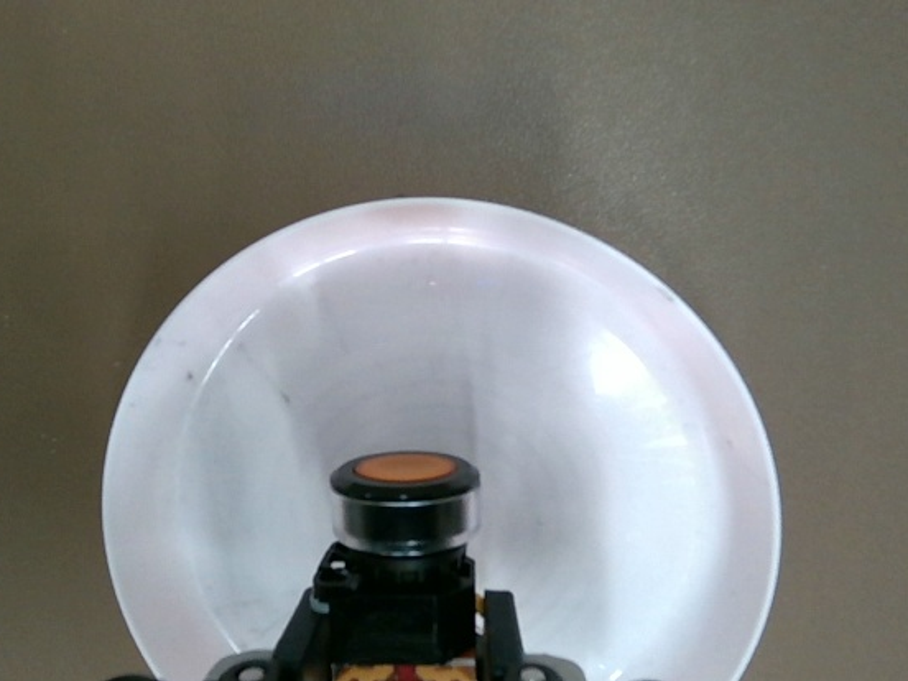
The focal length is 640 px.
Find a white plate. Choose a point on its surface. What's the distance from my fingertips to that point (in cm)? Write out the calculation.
Where the fingertips would meet: at (413, 629), depth ≈ 16.4 cm
White plate: at (481, 333), depth ≈ 17.3 cm
Forward = object depth - fingertip depth = 17.3 - 16.4 = 0.9 cm
Right of the fingertips ≈ 1.8 cm
Down from the fingertips ≈ -7.7 cm
Straight-line distance = √(forward² + right² + down²) = √(0.9² + 1.8² + (-7.7)²) = 8.0 cm
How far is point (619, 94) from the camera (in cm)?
16.2
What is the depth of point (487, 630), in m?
0.136
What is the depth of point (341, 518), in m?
0.144
